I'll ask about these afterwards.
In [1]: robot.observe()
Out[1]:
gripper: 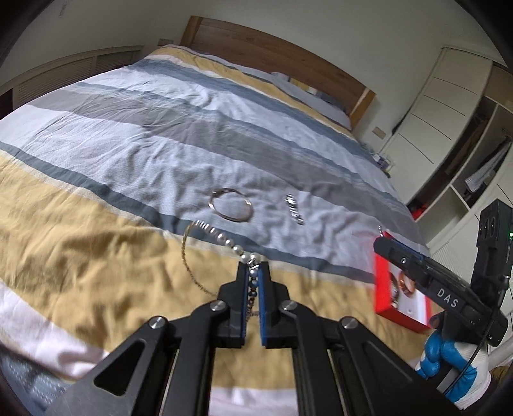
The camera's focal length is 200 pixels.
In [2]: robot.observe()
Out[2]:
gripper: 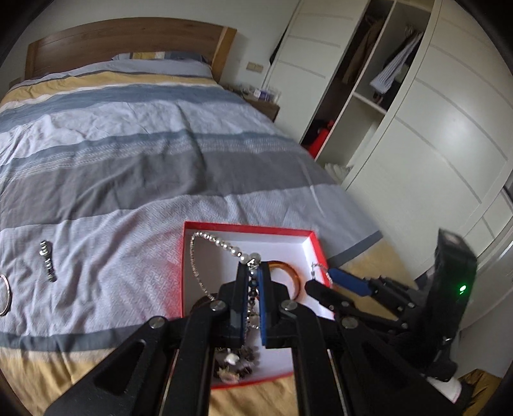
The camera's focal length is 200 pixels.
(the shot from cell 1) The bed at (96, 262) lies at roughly 156 millimeters from the camera.
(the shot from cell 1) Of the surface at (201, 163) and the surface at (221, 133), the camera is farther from the surface at (221, 133).
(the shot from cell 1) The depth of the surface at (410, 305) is 323 millimeters.
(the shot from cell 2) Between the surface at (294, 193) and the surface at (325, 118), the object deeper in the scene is the surface at (325, 118).
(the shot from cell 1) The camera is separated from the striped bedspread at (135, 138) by 306 millimeters.
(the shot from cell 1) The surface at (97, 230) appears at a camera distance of 170 millimeters.
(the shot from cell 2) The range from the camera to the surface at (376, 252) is 388 millimeters.
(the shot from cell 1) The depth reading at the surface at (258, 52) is 1249 millimeters.
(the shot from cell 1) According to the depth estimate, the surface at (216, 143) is 406 millimeters from the camera.
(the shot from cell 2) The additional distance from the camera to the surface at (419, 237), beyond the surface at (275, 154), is 251 millimeters.
